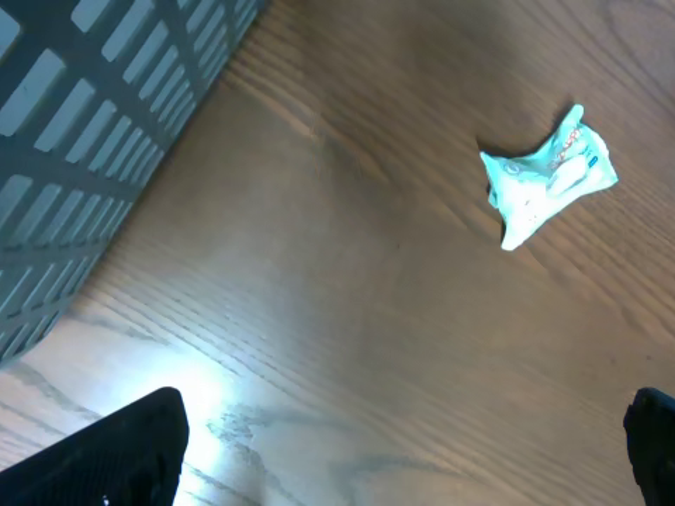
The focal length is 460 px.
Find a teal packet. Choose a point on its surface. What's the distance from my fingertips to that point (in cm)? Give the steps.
Where the fingertips would meet: at (397, 416), depth ≈ 9.5 cm
Teal packet: at (542, 180), depth ≈ 36.2 cm
Forward = object depth - fingertip depth = 36.2 - 9.5 = 26.7 cm
Right of the fingertips ≈ 11.1 cm
Down from the fingertips ≈ -9.2 cm
Distance = √(forward² + right² + down²) = √(26.7² + 11.1² + (-9.2)²) = 30.3 cm
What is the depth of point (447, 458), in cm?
37.7
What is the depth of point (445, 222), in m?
0.376
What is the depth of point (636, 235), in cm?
42.0
